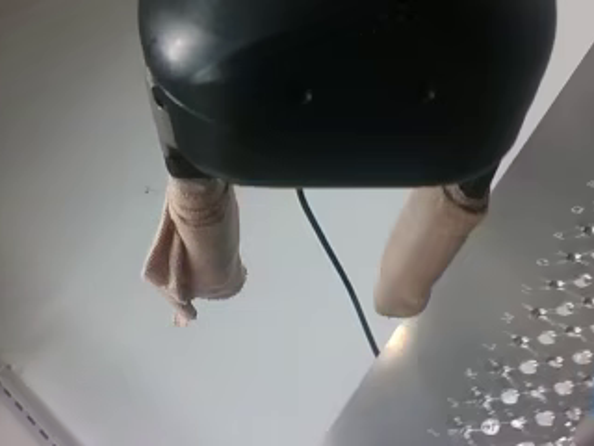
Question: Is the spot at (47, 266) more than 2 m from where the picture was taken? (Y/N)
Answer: N

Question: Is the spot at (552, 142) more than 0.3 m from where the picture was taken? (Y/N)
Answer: Y

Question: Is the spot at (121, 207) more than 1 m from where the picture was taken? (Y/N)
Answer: Y

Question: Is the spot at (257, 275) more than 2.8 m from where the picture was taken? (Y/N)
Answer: N

